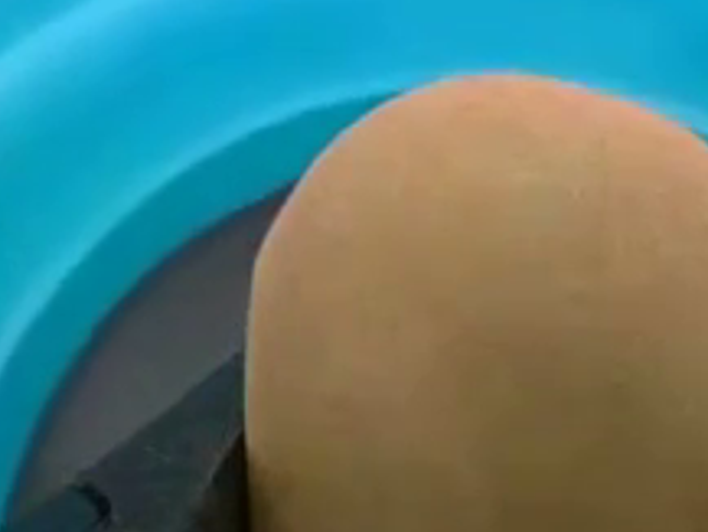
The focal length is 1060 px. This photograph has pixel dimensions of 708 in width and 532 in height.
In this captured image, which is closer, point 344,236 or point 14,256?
point 344,236

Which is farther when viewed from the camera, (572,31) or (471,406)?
(572,31)

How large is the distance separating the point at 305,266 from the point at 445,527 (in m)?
0.022

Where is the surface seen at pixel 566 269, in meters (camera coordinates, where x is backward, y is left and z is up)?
(-0.075, -0.015, 0.000)

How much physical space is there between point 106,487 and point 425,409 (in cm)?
2.3

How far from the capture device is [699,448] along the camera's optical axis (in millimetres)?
73

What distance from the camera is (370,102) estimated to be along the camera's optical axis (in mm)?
155

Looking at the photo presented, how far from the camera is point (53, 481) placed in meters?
0.149

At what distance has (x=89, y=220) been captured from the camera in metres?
0.145

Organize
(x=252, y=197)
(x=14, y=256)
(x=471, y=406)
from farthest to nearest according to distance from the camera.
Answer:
(x=252, y=197) → (x=14, y=256) → (x=471, y=406)

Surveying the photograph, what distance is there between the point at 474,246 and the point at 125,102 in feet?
0.261

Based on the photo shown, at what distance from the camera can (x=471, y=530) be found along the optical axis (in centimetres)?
7.4

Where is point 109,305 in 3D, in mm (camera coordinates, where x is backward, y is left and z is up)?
(-152, 34, -5)

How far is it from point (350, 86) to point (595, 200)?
8.2 cm

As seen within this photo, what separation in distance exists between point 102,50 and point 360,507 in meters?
0.083

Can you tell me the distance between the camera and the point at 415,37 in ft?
0.492

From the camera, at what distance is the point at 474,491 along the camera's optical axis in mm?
74

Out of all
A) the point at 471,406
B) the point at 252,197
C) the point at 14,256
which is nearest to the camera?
the point at 471,406

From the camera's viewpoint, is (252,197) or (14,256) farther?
(252,197)

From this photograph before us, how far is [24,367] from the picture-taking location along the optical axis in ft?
0.468

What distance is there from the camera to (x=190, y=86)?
146mm

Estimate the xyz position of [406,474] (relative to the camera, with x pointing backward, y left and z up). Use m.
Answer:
(-0.075, -0.004, -0.015)
